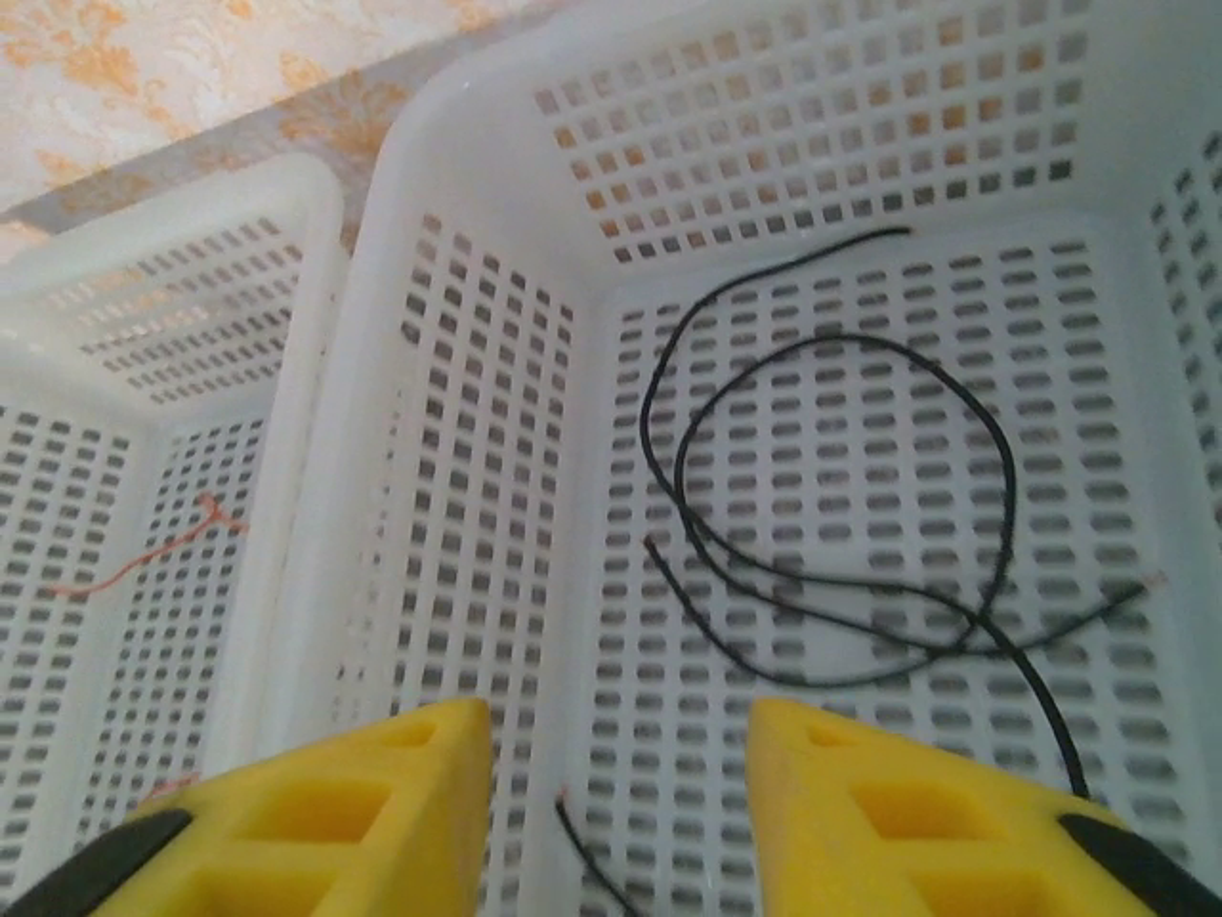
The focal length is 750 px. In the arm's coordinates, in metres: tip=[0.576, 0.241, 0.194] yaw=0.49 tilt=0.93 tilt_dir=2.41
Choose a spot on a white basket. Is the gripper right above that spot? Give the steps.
White basket: at (149, 352)
Where the gripper would land: (841, 752)
Gap right in the picture: about -0.302 m
Gap up in the picture: about 0.186 m
Picture right, in the arm's axes = (cos(yaw), sin(yaw)) = (cos(0.49), sin(0.49)) = (0.882, 0.471)
Picture up, in the arm's axes = (-sin(yaw), cos(yaw)) = (-0.471, 0.882)
Move = gap right * picture right + gap up * picture up = -0.302 * (0.882, 0.471) + 0.186 * (-0.471, 0.882) = (-0.354, 0.022) m
New position = tip + move = (0.576, 0.241) + (-0.354, 0.022) = (0.222, 0.263) m
Distance to move = sqrt((-0.354)^2 + 0.022^2) = 0.355 m
Lined up (within 0.02 m)? 0.355 >= 0.02, so no
